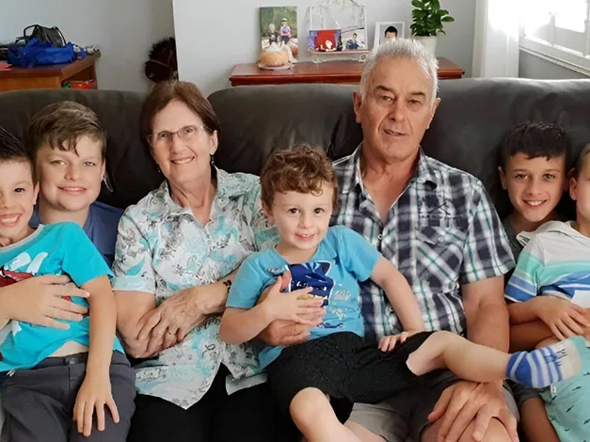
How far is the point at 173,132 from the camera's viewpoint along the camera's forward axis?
1.65m

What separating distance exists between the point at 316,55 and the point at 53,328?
2846mm

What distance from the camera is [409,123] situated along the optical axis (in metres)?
1.67

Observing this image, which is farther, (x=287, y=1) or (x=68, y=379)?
(x=287, y=1)

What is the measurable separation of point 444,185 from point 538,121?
363mm

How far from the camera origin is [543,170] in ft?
5.57

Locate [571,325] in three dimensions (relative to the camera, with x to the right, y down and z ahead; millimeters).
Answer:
(653, 248, 1527)

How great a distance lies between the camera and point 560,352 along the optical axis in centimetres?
128

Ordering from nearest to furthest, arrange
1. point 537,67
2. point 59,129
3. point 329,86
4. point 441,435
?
point 441,435 → point 59,129 → point 329,86 → point 537,67

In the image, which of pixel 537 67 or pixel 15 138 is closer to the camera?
pixel 15 138

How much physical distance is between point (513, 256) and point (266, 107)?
0.80 m

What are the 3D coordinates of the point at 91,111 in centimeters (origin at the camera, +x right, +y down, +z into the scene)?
(-55, -30, 174)

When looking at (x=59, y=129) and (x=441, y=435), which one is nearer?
(x=441, y=435)

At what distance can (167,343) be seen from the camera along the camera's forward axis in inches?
62.4

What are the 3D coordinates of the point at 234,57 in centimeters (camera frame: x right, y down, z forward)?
(-38, -102, 403)

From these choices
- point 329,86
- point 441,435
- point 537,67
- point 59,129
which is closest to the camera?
point 441,435

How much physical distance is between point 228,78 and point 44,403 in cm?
296

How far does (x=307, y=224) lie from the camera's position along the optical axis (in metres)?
1.48

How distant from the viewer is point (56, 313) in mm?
1455

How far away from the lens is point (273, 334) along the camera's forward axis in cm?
151

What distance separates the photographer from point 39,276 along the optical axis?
1.49m

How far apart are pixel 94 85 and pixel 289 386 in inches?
159

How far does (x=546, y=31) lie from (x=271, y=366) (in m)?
2.64
